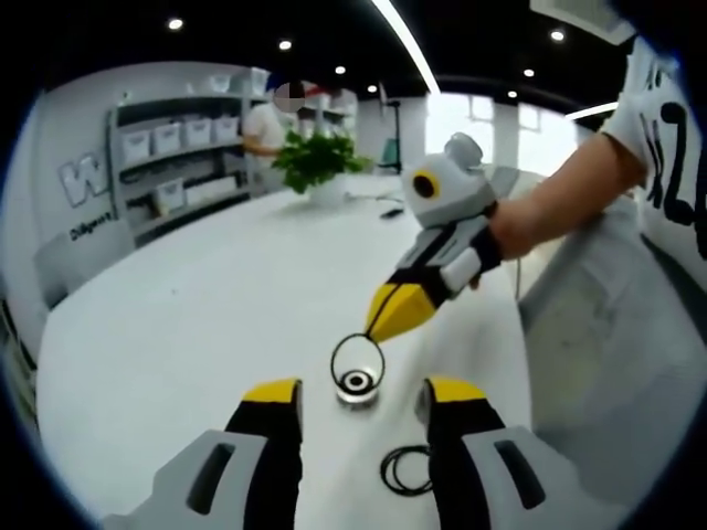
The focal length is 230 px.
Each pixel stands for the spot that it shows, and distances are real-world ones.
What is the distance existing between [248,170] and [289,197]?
1.477 metres

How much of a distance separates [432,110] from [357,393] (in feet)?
17.491

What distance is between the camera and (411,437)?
0.158 meters

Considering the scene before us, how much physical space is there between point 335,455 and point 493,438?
150 millimetres

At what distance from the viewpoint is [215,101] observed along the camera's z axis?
1.553m

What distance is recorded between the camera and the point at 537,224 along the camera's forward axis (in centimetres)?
19.1

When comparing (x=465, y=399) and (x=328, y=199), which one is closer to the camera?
(x=465, y=399)

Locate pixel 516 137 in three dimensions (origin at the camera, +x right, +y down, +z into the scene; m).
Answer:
(3.207, -2.725, 3.413)

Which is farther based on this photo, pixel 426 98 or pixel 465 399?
pixel 426 98

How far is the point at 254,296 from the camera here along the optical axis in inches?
13.84

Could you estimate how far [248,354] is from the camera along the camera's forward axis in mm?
243

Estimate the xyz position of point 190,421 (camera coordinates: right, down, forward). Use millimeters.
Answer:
(-168, 150, 152)

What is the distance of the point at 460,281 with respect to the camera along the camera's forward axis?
156 millimetres

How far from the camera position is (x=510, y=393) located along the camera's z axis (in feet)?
0.584

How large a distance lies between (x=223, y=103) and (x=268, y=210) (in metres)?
1.995

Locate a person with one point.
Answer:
(271,126)

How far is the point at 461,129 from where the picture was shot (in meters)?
3.855

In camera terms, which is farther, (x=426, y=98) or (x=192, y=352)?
(x=426, y=98)
